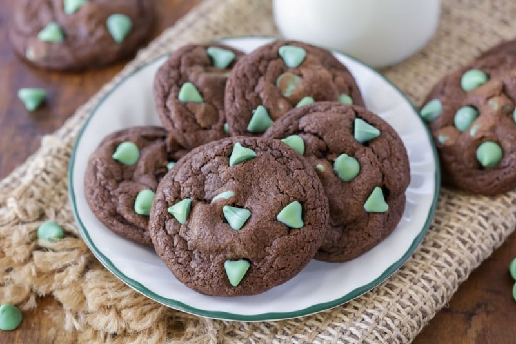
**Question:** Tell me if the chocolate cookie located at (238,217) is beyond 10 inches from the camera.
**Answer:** Yes.

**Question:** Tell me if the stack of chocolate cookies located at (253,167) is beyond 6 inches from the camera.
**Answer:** Yes.

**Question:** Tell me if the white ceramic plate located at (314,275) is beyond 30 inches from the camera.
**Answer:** No.

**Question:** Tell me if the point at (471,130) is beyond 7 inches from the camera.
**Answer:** Yes.

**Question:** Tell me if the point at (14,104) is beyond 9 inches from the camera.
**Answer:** Yes.

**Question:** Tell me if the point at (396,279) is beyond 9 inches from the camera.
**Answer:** Yes.

